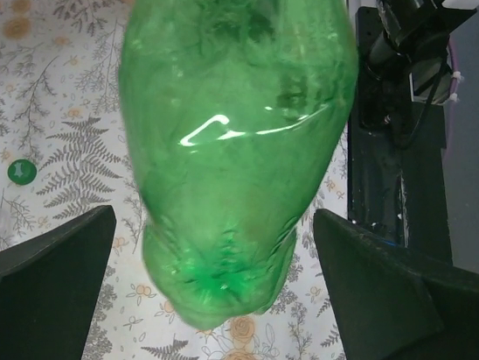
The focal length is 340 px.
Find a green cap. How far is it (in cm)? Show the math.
Position in the image: (22, 171)
Opposite edges: (22, 159), (22, 185)
Apparent span = 185 − 159 = 26 px
Physical span ≈ 3.0 cm
Depth = focal length × physical span ÷ apparent span = 340 × 3.0 ÷ 26 = 39.2 cm
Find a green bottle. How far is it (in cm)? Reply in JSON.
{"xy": [239, 65], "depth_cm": 7.5}
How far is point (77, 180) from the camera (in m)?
0.414
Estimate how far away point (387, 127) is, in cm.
45.2
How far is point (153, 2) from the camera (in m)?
0.076
